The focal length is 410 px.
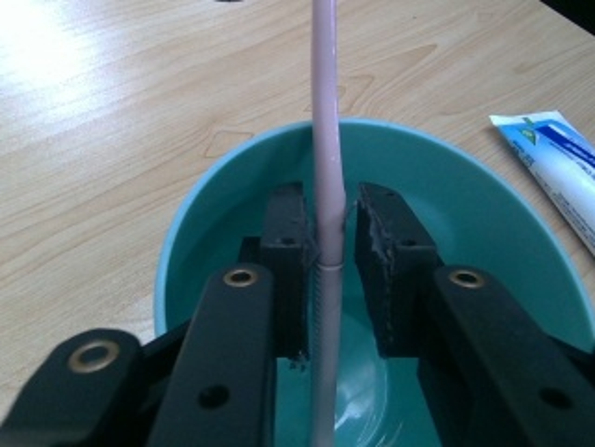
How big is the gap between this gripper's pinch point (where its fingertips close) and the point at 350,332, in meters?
0.072

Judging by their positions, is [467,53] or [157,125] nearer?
[157,125]

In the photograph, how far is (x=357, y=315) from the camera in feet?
0.551

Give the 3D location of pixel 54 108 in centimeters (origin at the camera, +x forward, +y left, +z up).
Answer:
(21.3, 12.7, 6.0)

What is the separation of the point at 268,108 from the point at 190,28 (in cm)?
8.3

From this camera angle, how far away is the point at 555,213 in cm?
23.0

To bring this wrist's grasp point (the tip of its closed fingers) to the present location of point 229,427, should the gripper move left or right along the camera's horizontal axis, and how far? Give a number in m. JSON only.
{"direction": "left", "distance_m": 0.020}

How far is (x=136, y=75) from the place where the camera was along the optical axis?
9.23 inches

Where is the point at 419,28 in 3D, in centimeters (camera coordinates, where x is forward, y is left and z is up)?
(30.5, -9.3, 14.8)

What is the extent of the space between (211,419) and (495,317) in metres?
0.043

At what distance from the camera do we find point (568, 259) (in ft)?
0.284

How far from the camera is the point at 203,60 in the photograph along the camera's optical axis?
0.818ft

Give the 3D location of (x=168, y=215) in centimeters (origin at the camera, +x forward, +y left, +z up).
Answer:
(19.1, 6.1, 0.4)

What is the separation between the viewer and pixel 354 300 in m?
0.164

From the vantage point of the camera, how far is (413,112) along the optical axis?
0.255 metres

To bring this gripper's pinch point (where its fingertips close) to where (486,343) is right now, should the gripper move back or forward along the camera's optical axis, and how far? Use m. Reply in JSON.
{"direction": "back", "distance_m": 0.055}

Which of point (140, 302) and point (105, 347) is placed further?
point (140, 302)

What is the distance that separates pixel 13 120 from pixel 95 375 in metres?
0.203

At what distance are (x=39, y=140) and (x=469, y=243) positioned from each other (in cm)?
20.3

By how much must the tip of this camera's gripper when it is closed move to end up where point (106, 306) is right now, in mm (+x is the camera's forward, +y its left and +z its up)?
(55, 90, -32)

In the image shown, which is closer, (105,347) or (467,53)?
(105,347)

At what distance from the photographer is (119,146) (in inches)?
8.17

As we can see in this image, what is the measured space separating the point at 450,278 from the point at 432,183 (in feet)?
0.142

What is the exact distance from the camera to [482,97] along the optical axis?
27.4 cm

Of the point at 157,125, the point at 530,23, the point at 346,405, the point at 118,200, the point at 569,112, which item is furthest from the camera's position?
the point at 530,23

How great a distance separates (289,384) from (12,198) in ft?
0.488

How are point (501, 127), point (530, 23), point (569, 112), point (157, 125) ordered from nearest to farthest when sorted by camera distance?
point (157, 125)
point (501, 127)
point (569, 112)
point (530, 23)
